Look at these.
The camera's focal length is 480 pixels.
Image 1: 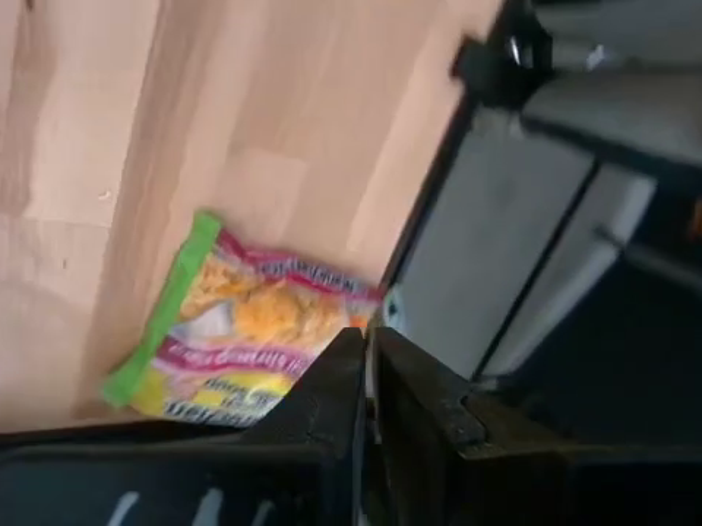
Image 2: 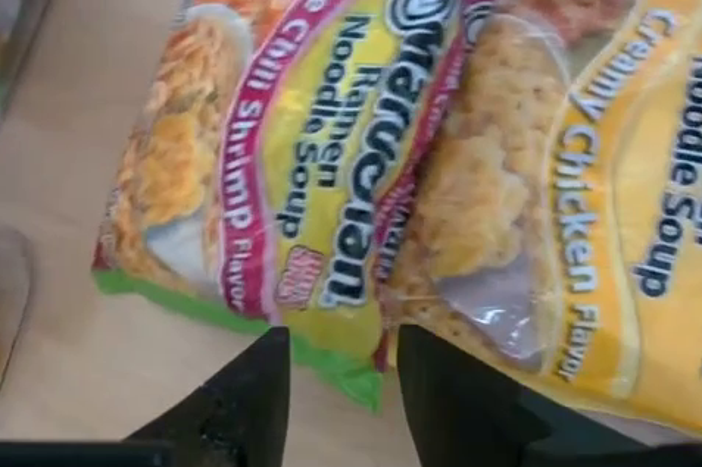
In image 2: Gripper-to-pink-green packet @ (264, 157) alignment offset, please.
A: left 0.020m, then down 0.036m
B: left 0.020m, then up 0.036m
B
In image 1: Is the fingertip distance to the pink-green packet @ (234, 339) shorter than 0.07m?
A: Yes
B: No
B
